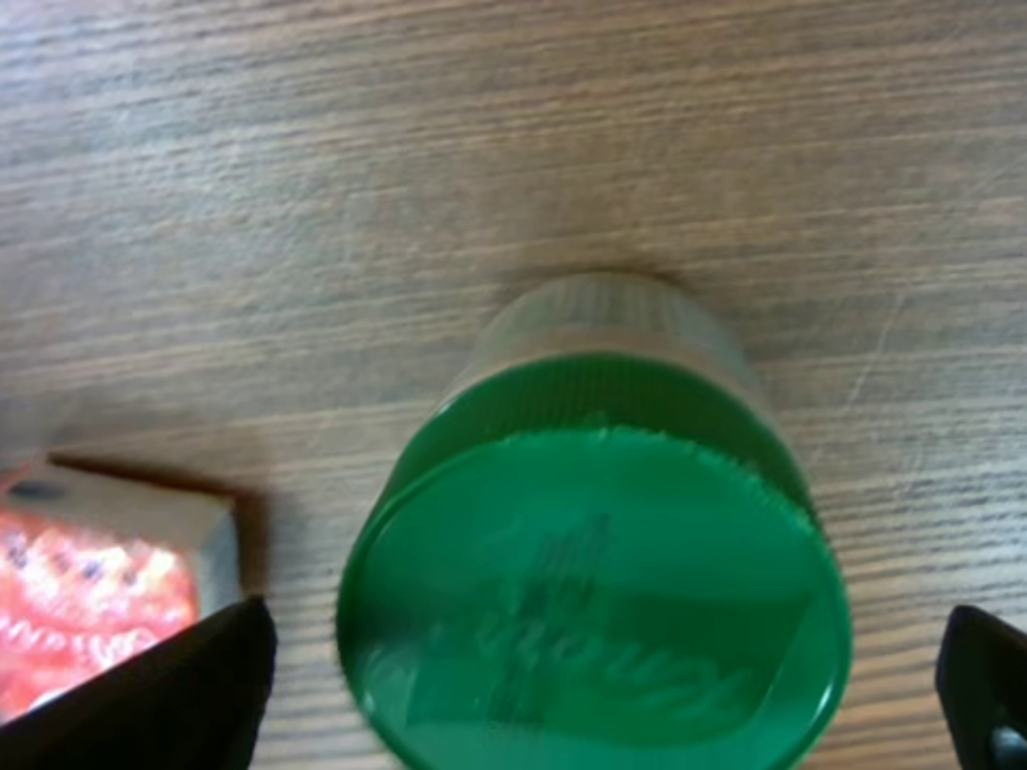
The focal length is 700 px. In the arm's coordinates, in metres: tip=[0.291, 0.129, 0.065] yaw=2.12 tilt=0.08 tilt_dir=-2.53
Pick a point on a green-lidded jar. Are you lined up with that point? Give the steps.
Green-lidded jar: pixel (595, 612)
Going straight down, the gripper lands at: (603, 638)
Offset right in the image ≈ -0.001 m
Offset up in the image ≈ 0.010 m
Image right, in the arm's axes = (cos(yaw), sin(yaw)) = (cos(2.12), sin(2.12)) = (-0.522, 0.853)
Image up, in the arm's axes = (-sin(yaw), cos(yaw)) = (-0.853, -0.522)
Move = offset right · image right + offset up · image up = -0.001 · (-0.522, 0.853) + 0.010 · (-0.853, -0.522) = (-0.008, -0.006) m
New position = tip + move = (0.291, 0.129) + (-0.008, -0.006) = (0.283, 0.123) m
Distance to move = √((-0.008)² + (-0.006)²) = 0.010 m
Lined up (within 0.02 m)? 0.010 < 0.02, so yes
